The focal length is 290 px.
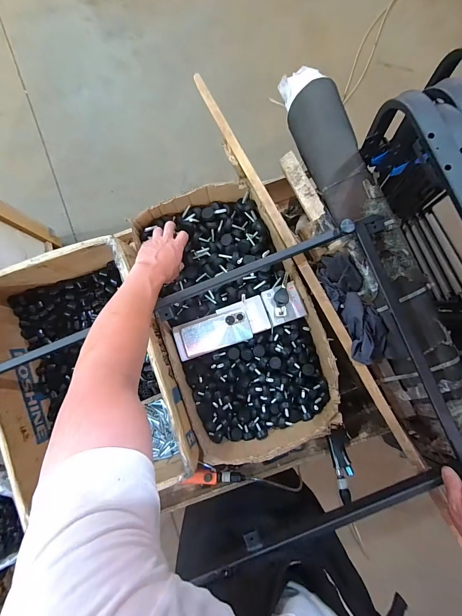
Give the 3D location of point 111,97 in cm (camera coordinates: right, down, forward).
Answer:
(-68.8, -121.1, 166.6)

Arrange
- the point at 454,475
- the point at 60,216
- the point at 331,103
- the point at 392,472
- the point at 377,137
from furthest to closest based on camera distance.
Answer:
the point at 60,216 → the point at 392,472 → the point at 331,103 → the point at 377,137 → the point at 454,475

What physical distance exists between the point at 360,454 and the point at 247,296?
3.386ft

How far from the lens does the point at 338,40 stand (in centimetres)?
156.0

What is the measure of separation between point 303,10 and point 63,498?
2.25m

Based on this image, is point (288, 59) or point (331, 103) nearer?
point (331, 103)

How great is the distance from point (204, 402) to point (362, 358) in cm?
36.0

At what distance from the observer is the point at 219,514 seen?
66.1 cm

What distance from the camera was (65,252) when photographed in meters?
0.60

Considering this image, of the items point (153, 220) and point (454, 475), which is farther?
point (153, 220)

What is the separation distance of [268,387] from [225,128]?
22.86 inches

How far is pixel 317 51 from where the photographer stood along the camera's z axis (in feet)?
5.13

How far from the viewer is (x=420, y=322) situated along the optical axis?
1.781 ft

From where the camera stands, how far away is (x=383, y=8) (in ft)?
5.20

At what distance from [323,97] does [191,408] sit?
0.73 metres

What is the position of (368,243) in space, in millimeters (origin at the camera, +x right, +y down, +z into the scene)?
(250, -118, 525)

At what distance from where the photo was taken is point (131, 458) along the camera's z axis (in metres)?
0.28

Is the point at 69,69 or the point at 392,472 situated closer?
the point at 392,472

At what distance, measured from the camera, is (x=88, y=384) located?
1.077 ft

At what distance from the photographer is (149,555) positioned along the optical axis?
216 mm

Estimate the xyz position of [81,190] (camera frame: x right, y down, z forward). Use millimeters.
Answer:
(-788, -621, 1526)

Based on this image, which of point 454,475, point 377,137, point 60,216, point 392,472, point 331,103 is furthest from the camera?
point 60,216

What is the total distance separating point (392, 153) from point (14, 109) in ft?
6.41
